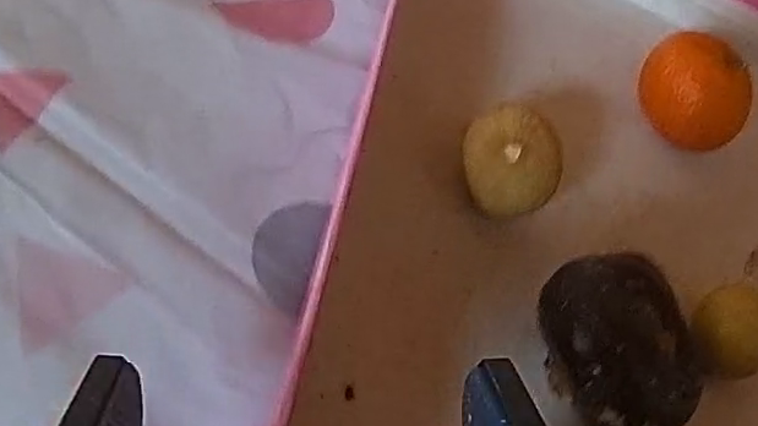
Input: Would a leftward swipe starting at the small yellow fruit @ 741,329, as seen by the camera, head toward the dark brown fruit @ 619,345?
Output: yes
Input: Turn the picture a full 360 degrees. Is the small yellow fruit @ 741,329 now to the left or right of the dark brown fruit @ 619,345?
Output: right
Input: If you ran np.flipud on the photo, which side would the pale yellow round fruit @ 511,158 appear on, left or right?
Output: right
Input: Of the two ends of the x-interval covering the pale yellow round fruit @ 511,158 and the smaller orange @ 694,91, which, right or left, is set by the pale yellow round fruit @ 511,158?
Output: left
